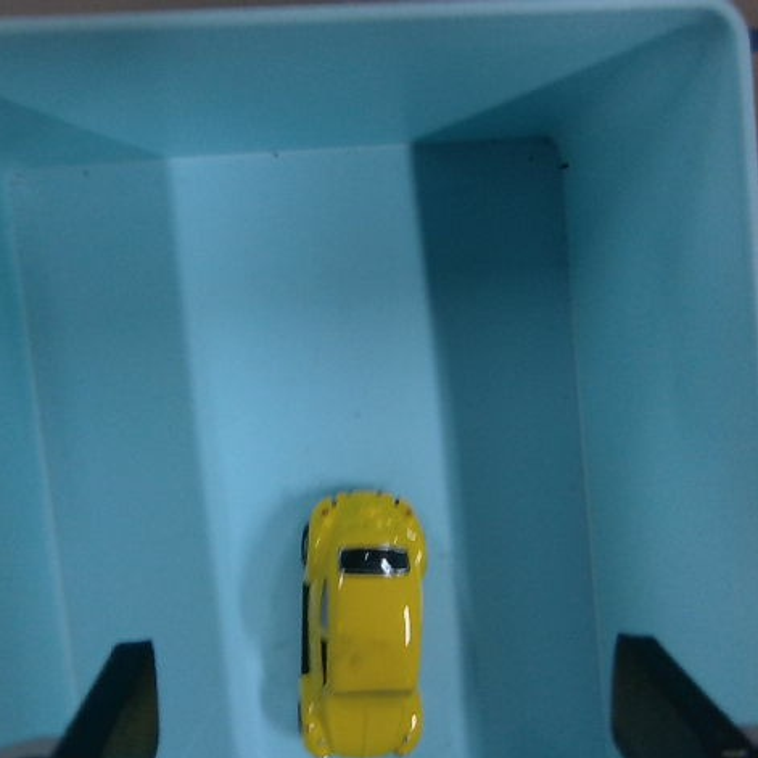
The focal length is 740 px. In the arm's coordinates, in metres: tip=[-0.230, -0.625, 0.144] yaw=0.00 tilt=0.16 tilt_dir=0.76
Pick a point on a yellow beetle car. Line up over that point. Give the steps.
Yellow beetle car: at (362, 547)
Going straight down, the gripper lands at: (323, 553)
Gap right in the image ≈ 0.014 m
Gap up in the image ≈ 0.003 m
Image right, in the arm's axes = (cos(yaw), sin(yaw)) = (cos(0.00), sin(0.00)) = (1.000, 0.000)
Image up, in the arm's axes = (-sin(yaw), cos(yaw)) = (0.000, 1.000)
Move = gap right × image right + gap up × image up = 0.014 × (1.000, 0.000) + 0.003 × (0.000, 1.000) = (0.014, 0.003) m
New position = tip + move = (-0.230, -0.625) + (0.014, 0.003) = (-0.216, -0.622) m
Length of the move = √(0.014² + 0.003²) = 0.014 m
Lined up to begin with (within 0.02 m)? 0.014 < 0.02, so yes
